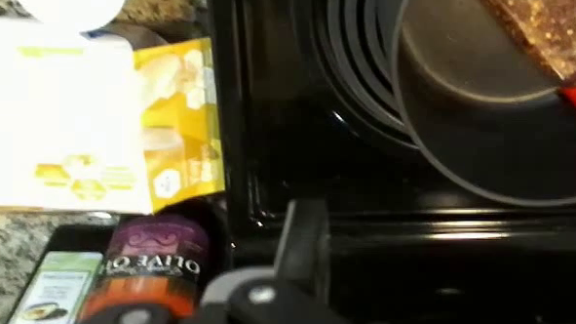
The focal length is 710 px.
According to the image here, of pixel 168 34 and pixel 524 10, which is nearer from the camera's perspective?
pixel 524 10

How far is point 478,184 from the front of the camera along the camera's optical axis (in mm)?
376

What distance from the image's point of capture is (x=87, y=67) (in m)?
0.485

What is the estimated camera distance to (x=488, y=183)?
38.2 cm

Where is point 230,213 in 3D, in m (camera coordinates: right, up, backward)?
(-0.041, -0.038, -0.542)

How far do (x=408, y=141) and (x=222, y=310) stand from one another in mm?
403

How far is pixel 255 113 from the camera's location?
1.653 feet

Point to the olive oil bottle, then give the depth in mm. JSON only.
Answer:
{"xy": [155, 258], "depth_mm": 523}

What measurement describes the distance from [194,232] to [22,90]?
153mm

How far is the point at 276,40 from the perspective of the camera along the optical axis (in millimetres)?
474

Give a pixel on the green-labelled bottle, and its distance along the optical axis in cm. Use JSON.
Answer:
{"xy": [40, 322], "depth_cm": 52.6}

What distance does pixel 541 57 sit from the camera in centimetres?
41.3

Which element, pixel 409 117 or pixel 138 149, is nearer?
pixel 409 117

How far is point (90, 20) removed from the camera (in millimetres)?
444

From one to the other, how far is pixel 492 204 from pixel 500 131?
0.099m

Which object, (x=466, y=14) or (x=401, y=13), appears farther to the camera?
(x=466, y=14)

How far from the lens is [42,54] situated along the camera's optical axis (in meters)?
0.485

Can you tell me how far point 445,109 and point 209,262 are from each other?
0.714 ft

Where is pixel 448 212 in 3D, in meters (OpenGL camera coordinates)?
(0.123, -0.039, -0.537)
